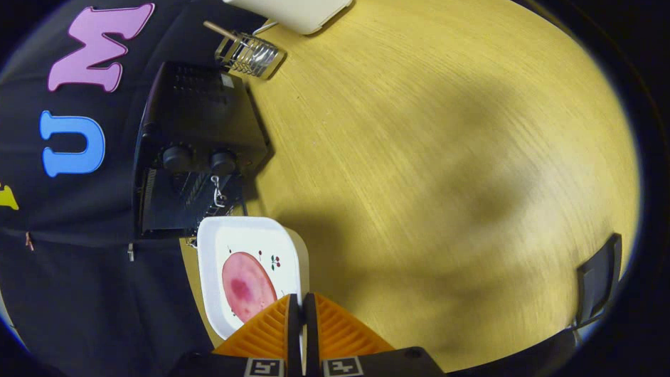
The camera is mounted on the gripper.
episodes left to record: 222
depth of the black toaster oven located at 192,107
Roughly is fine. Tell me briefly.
0.25 m from the camera.
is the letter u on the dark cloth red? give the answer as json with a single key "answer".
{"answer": "no"}
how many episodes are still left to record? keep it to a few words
222 episodes
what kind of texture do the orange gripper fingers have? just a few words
ridged, with parallel grooves
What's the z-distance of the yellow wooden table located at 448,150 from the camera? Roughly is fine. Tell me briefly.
0.18 m, roughly.
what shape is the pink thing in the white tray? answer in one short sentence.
it's a rounded oval.
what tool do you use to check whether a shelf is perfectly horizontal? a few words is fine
a spirit level
